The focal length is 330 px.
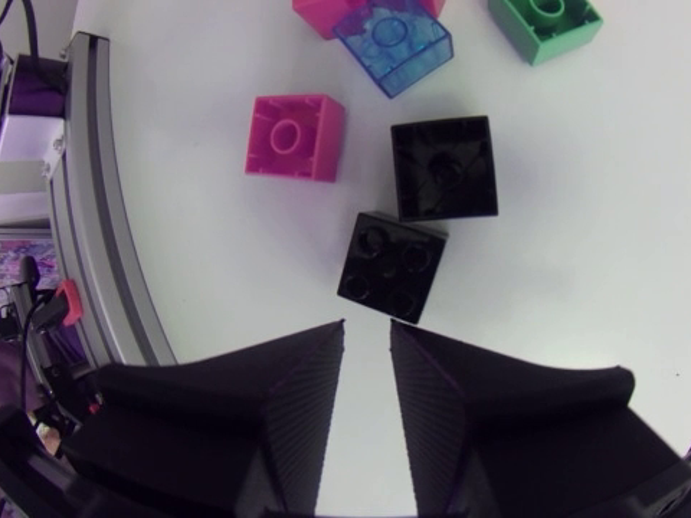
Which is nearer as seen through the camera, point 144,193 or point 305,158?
point 305,158

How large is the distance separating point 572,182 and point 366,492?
19.1 cm

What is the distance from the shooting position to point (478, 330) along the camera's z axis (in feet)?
0.393

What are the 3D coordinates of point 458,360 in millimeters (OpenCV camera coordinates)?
(26, 24, 71)

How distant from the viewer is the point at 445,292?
0.402 ft

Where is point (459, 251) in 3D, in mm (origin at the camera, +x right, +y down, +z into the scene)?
(43, -3, 118)

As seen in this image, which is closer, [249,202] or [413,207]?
[413,207]

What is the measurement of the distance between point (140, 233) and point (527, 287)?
0.730 ft

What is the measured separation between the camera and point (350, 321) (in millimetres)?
140

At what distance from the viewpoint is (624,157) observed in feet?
0.284

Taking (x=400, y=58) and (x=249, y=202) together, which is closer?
(x=400, y=58)

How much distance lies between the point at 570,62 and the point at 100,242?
0.268 meters

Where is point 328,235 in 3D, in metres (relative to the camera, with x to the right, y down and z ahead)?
(-0.007, -0.010, 0.137)

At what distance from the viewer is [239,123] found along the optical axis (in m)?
0.145

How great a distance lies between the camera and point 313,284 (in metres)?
0.143

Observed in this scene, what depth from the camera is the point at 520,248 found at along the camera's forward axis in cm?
10.9

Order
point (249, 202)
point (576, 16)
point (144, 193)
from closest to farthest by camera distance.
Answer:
point (576, 16), point (249, 202), point (144, 193)

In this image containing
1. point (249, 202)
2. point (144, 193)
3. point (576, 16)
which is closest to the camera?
point (576, 16)

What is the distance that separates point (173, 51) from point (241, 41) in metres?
0.063

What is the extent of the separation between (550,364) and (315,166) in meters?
0.121

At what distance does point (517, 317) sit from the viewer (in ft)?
0.372

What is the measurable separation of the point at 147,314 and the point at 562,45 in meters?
0.259

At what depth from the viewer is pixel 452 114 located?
0.110 m
